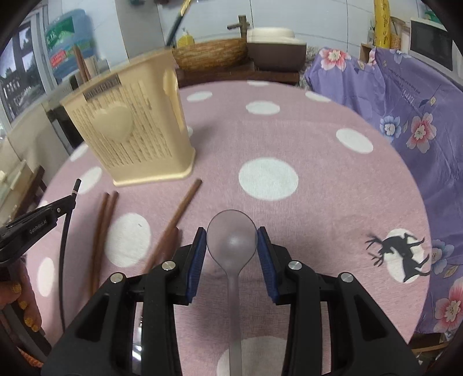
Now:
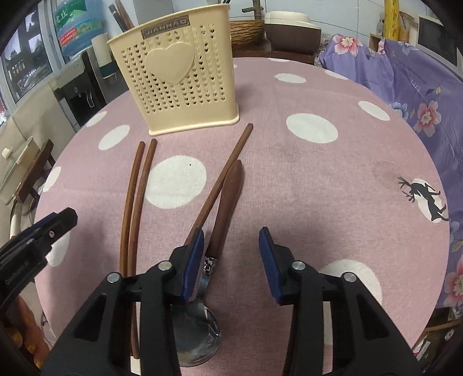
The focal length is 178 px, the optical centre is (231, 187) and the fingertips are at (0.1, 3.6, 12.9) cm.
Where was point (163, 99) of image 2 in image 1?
[116, 155]
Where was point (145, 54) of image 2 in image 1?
[91, 115]
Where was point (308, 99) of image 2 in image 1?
[274, 136]
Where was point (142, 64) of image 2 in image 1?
[91, 125]
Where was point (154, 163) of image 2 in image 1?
[113, 219]
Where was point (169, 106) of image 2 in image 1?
[123, 161]
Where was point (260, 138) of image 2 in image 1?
[205, 196]
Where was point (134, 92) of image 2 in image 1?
[91, 148]
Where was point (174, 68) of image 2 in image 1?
[118, 128]
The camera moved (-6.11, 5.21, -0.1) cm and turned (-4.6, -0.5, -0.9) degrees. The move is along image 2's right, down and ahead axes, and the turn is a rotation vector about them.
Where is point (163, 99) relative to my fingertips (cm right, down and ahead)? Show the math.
Match in image 1: (116, 155)
Lens distortion: too large to triangulate
Depth by eye ≈ 19.6 cm
Right of the camera ≈ -8.8 cm
Down from the camera ≈ -11.3 cm
Offset = (right, down, depth) - fingertips = (-8.8, -11.3, 19.6) - (0.1, 3.6, 12.9) = (-8.9, -14.9, 6.7) cm
Is that point where the fingertips would close? no
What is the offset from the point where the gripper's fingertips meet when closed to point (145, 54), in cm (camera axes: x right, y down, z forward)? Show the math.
Match in image 1: (91, 115)
Lens distortion: too large to triangulate
Depth by eye ≈ 14.0 cm
Right of the camera ≈ -9.5 cm
Down from the camera ≈ -14.8 cm
Offset = (right, down, depth) - fingertips = (-9.5, -14.8, 14.0) - (0.1, 3.6, 12.9) = (-9.6, -18.4, 1.1) cm
Is that point where the fingertips would close? no
